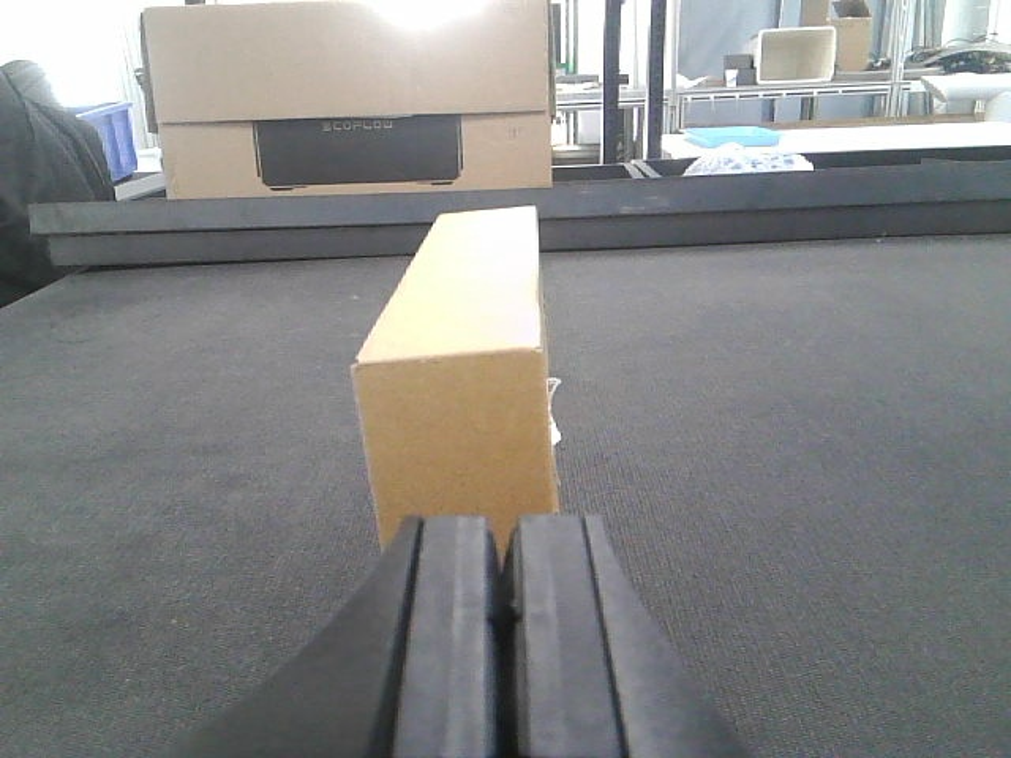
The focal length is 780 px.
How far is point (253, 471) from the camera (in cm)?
48.2
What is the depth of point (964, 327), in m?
0.66
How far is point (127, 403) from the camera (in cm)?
59.2
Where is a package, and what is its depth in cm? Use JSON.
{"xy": [462, 371], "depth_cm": 21.5}
